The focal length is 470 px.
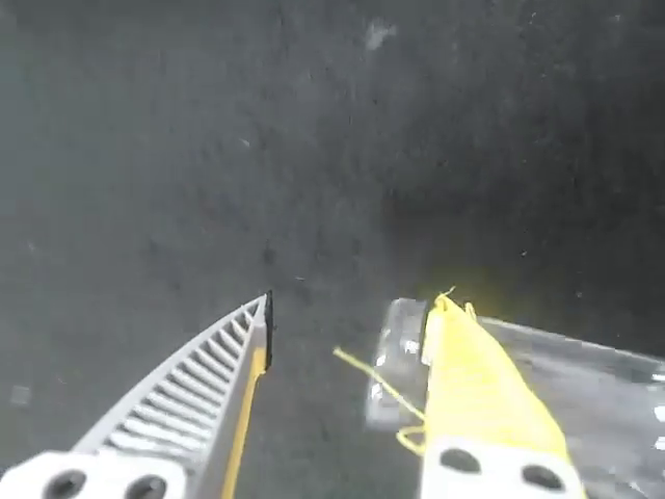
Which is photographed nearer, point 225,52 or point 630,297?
point 630,297

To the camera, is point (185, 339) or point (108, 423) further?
point (185, 339)

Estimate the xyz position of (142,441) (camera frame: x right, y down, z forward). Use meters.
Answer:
(-0.030, 0.034, 0.082)

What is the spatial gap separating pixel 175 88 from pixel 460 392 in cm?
14.7

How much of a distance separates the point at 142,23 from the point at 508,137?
0.14 metres

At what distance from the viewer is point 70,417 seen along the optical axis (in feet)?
0.67

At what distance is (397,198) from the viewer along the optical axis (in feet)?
0.51

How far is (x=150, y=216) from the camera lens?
0.19 meters

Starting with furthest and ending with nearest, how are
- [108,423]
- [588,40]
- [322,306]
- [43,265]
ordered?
[43,265] → [322,306] → [588,40] → [108,423]

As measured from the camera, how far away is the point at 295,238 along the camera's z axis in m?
0.17

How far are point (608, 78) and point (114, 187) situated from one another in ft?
0.57

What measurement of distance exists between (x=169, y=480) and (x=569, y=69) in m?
0.14

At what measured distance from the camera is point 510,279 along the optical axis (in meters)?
0.14

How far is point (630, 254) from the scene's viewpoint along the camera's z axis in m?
0.13

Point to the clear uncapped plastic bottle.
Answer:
[592, 379]

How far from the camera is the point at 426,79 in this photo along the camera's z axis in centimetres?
14.9

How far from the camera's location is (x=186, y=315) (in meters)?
0.18

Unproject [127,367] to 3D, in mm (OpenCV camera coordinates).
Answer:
(-78, 50, 194)
